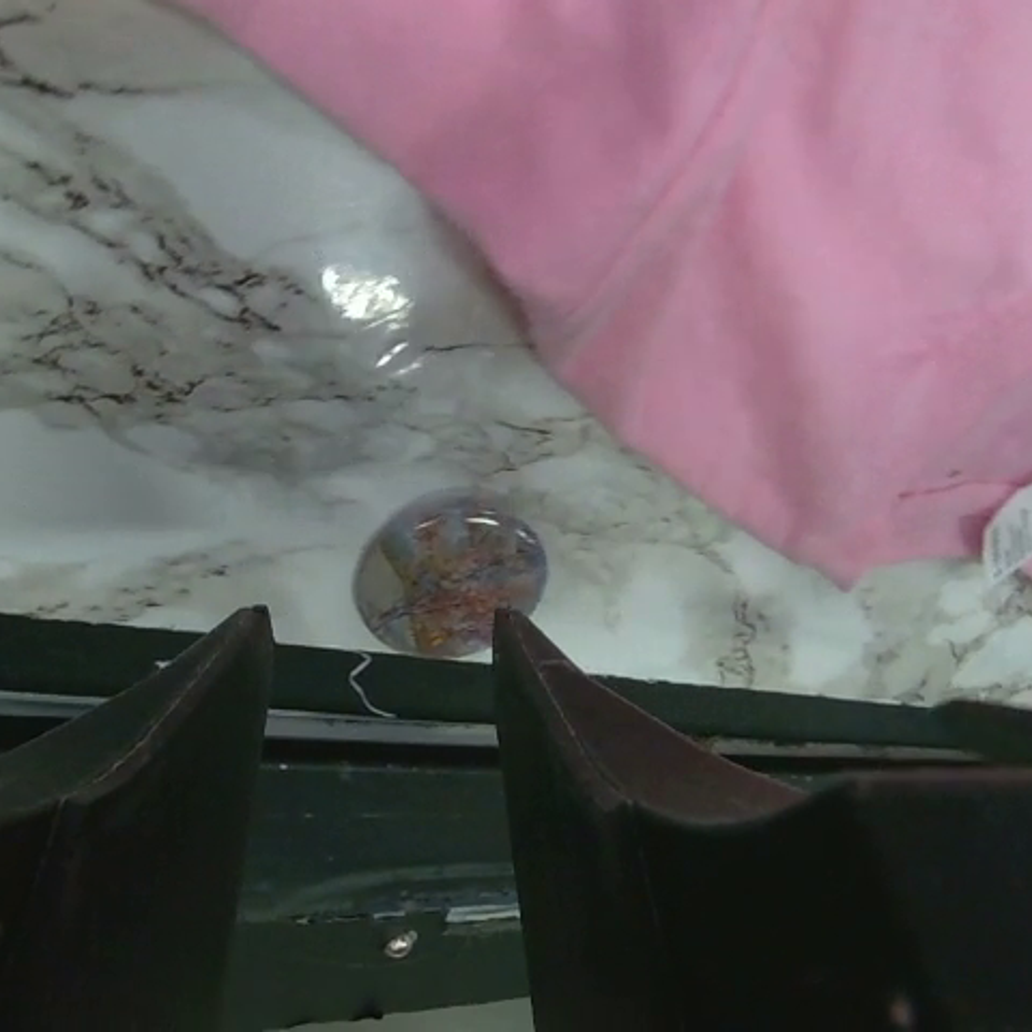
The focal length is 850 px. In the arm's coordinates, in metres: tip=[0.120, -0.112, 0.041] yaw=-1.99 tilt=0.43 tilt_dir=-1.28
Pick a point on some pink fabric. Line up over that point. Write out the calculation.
Pink fabric: pixel (787, 231)
Going straight down, the gripper lands at: (328, 526)
Gap right in the picture ≈ 0.095 m
Gap up in the picture ≈ 0.054 m
Picture right, in the arm's axes = (cos(yaw), sin(yaw)) = (cos(-1.99), sin(-1.99)) = (-0.407, -0.913)
Picture up, in the arm's axes = (-sin(yaw), cos(yaw)) = (0.913, -0.407)
Move = gap right × picture right + gap up × picture up = 0.095 × (-0.407, -0.913) + 0.054 × (0.913, -0.407) = (0.011, -0.109) m
Goal = tip + move = (0.120, -0.112) + (0.011, -0.109) = (0.131, -0.221) m
Length of the move = √(0.011² + (-0.109)²) = 0.110 m
Lined up to begin with (within 0.02 m)? 0.110 ≥ 0.02, so no
